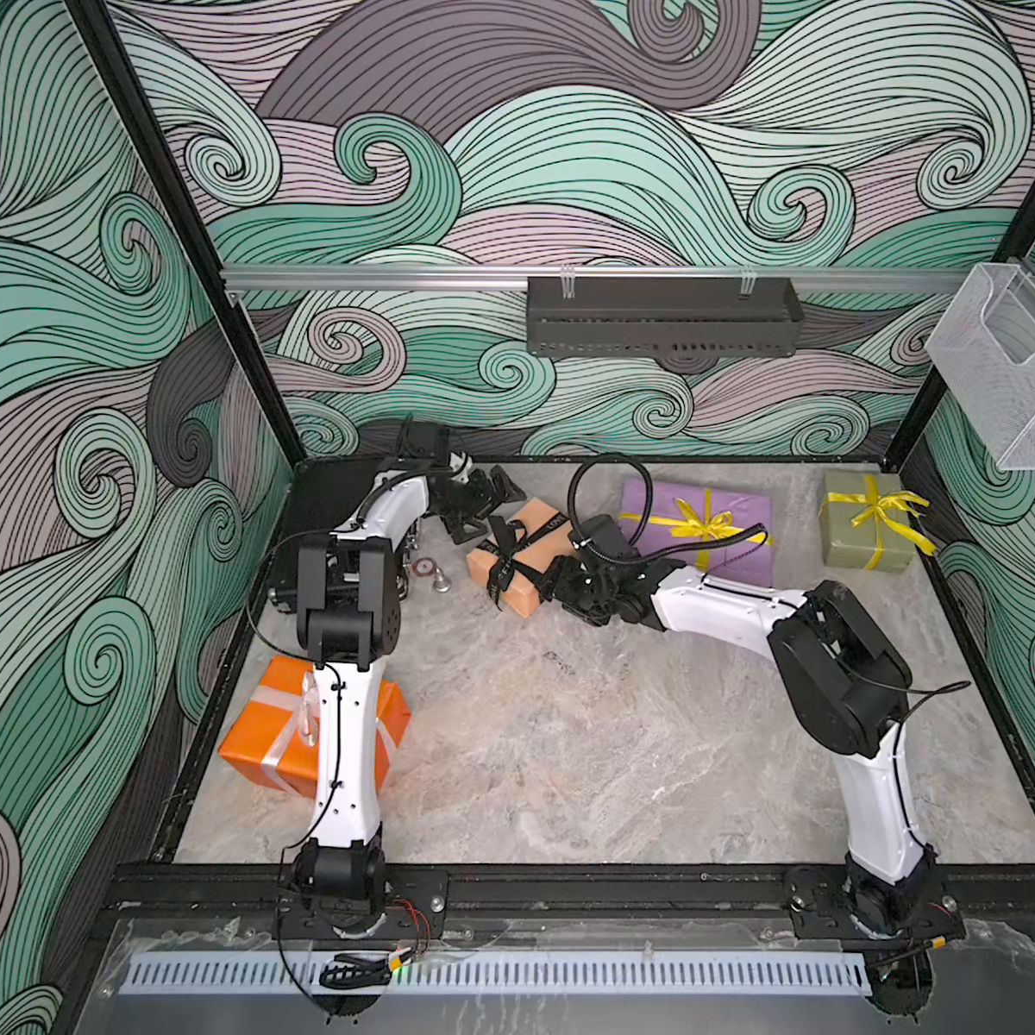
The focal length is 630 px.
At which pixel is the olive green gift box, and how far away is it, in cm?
(866, 518), 105.4 cm
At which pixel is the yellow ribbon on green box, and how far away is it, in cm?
(883, 510), 106.2 cm
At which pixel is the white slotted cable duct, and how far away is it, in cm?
(223, 972), 71.0 cm
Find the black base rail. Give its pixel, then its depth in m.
(143, 902), 0.759 m
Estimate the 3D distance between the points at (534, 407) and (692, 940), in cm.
86.0
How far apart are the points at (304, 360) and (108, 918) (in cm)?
84.0
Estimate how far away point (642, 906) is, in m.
0.76
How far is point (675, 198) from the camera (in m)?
0.90
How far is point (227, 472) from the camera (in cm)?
103.4
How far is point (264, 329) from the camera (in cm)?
105.8
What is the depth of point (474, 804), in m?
0.83
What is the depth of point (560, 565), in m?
0.88
